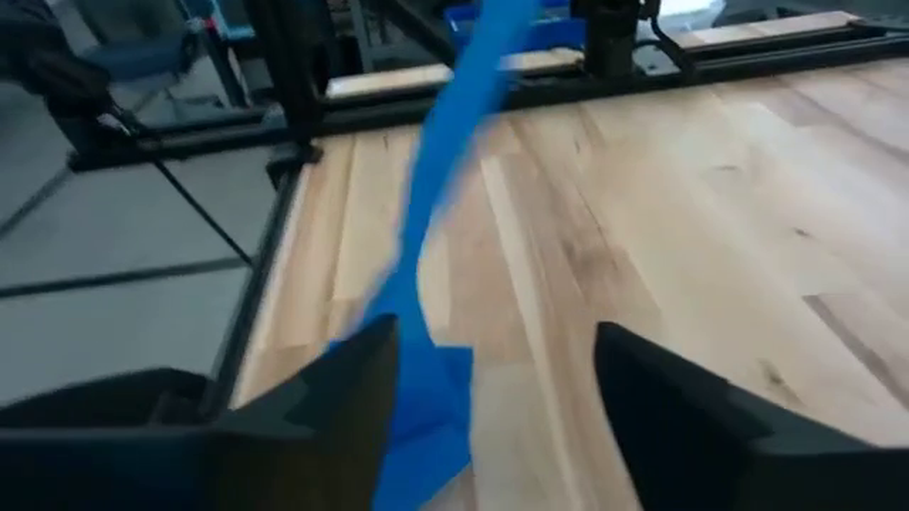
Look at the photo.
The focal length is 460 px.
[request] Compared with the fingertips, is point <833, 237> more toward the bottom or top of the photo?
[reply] Top
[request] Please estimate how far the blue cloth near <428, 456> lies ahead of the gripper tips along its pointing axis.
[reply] About 8.4 cm
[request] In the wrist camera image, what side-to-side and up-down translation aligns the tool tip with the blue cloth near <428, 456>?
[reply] Left by 2.5 cm, down by 11.8 cm
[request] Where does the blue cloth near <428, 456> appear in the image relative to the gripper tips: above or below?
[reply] Below
